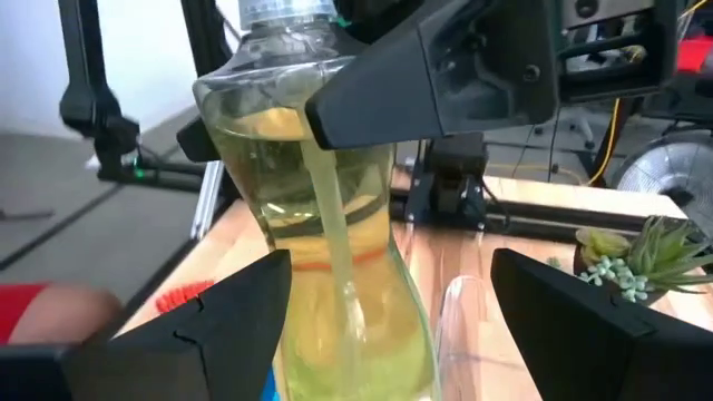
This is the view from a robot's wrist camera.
Along the camera's viewing axis, the spot at (103, 204) is 77.1 inches out.
The vector from the spot at (655, 119) to the spot at (237, 133) has a length of 145.6 inches.
Ranking the spot at (75, 75) and the spot at (280, 236) by depth, the farther comes out as the spot at (75, 75).
